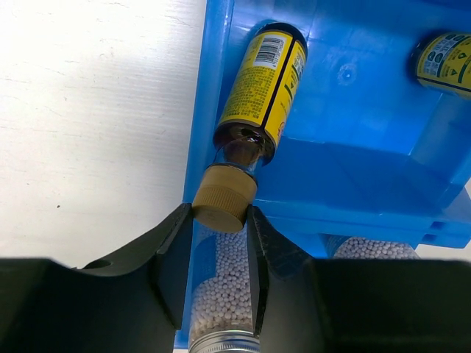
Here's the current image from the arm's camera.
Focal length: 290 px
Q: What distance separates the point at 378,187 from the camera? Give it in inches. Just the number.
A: 8.5
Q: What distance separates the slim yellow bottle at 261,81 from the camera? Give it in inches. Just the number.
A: 6.8
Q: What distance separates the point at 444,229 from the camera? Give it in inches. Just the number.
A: 7.7
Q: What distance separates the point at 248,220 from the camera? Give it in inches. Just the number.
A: 5.1
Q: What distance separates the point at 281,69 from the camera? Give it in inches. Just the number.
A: 7.0
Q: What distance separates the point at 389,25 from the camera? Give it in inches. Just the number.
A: 9.0
